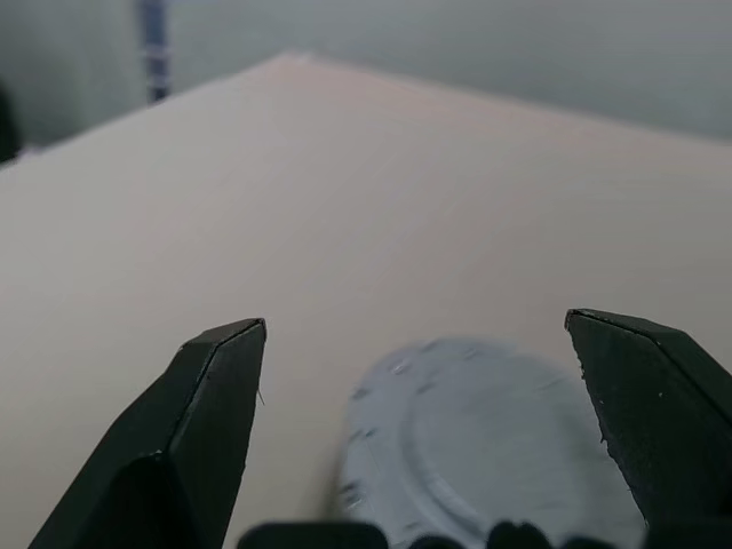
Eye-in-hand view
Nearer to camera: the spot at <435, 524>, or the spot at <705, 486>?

the spot at <705, 486>

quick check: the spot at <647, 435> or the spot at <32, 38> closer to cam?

the spot at <647, 435>

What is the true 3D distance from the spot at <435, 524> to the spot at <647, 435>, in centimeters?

6.1 cm

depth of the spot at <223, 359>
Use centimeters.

7.6 cm

